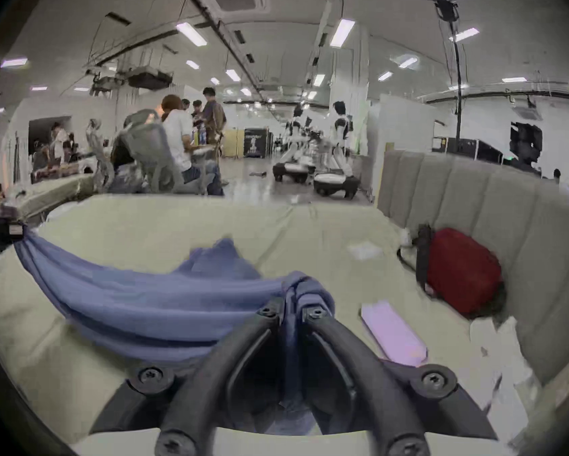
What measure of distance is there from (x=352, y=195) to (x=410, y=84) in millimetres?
6170

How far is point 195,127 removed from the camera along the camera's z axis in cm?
172.1

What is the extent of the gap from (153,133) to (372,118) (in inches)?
127.27

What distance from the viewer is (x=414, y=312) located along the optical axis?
327mm

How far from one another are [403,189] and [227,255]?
2.402ft

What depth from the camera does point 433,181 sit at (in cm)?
51.9

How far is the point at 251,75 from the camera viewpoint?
5.806m

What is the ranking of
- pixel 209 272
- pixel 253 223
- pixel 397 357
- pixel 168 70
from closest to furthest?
pixel 397 357, pixel 209 272, pixel 253 223, pixel 168 70

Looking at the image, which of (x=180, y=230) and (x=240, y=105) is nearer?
(x=180, y=230)

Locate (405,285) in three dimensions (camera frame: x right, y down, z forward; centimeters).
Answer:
(30.2, 15.0, 41.0)

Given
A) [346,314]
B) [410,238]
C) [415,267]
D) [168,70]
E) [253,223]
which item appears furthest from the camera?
[168,70]

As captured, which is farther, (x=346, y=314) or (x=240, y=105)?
(x=240, y=105)

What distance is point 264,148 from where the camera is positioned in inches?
258.77

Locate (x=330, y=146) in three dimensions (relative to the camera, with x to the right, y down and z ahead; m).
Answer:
(0.720, -1.277, 2.789)

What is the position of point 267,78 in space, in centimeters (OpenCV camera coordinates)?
(-77.9, -584.7, 601.2)

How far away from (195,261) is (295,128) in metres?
3.460

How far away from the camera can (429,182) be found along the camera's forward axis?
0.539m

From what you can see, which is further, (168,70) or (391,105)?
(168,70)

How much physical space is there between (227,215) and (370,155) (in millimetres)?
2937

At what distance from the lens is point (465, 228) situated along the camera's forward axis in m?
0.383

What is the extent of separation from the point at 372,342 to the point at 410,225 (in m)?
0.562

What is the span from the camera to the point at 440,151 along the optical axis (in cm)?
304.1

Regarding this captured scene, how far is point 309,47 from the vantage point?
4283mm
